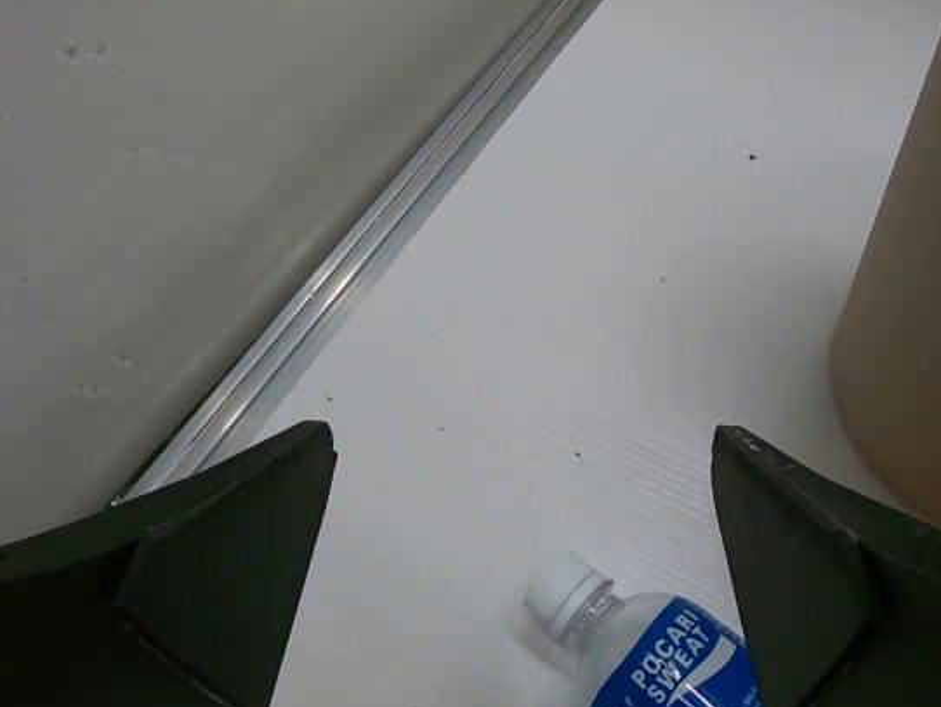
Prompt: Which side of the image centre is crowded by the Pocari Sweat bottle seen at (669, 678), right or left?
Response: Right

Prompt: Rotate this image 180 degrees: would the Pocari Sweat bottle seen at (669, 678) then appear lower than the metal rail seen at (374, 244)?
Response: No

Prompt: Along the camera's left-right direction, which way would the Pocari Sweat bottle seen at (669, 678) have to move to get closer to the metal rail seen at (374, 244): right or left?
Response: Left

